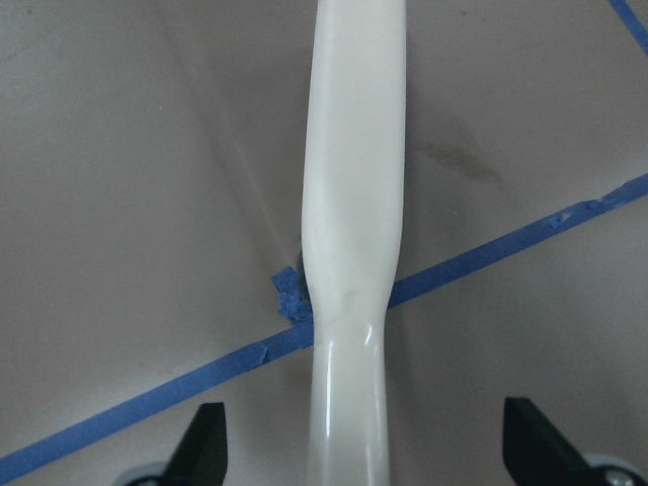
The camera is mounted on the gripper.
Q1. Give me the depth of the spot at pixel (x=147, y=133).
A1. About 23.4 centimeters from the camera.

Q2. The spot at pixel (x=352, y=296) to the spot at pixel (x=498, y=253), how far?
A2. Straight line: 10.2 centimeters.

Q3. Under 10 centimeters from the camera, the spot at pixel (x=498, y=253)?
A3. no

